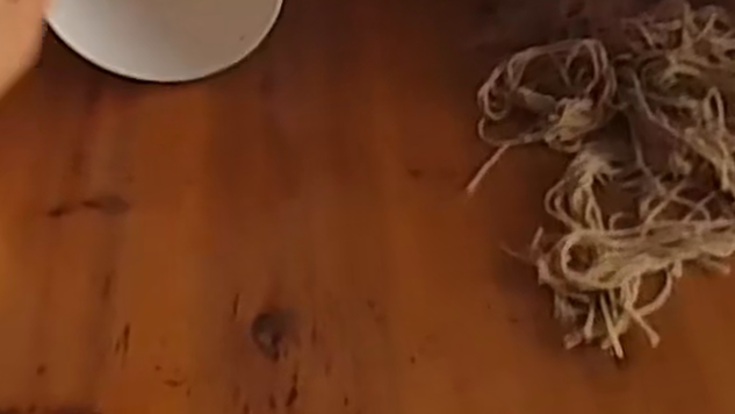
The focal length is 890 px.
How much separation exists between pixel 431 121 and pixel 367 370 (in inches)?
7.83

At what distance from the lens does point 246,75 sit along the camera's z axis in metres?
0.632

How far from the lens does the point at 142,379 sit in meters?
0.469

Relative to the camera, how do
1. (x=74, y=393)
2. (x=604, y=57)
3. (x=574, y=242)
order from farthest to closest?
(x=604, y=57) → (x=574, y=242) → (x=74, y=393)

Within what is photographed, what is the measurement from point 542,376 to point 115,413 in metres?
0.218

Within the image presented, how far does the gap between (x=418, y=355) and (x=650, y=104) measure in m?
0.230

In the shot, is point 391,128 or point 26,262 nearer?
point 26,262

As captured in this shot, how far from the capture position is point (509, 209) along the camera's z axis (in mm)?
532

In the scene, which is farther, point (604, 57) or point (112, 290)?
point (604, 57)

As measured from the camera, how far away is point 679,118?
568 millimetres

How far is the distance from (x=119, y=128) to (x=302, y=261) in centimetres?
17.6

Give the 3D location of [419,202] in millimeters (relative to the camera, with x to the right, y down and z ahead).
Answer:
(31, -3, 545)

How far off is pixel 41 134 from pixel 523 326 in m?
0.334

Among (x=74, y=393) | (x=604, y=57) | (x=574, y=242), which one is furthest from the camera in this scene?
(x=604, y=57)

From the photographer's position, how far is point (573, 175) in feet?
1.792

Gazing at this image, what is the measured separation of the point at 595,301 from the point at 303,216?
0.173 metres

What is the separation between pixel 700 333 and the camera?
47.9 centimetres

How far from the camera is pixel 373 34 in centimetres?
65.9

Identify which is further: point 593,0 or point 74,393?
point 593,0

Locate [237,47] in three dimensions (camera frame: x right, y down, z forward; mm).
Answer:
(-94, -115, 633)

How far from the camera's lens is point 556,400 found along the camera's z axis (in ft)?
1.485

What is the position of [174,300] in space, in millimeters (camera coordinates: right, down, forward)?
(-109, 53, 501)

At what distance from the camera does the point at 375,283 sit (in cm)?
50.9
